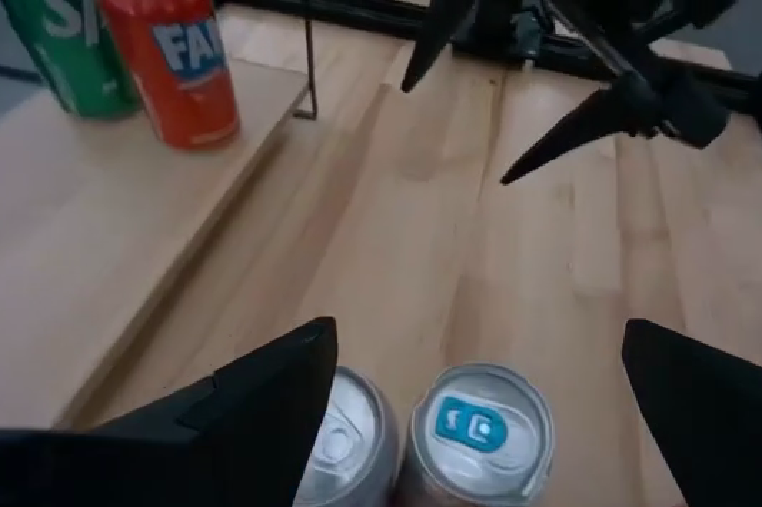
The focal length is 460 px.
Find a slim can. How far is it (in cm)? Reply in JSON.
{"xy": [479, 449], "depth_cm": 16.1}
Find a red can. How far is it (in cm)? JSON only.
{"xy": [165, 33], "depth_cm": 28.9}
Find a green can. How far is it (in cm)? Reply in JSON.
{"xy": [60, 26], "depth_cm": 30.9}
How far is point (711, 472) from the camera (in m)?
0.078
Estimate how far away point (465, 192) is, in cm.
44.3
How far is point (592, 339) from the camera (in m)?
0.357
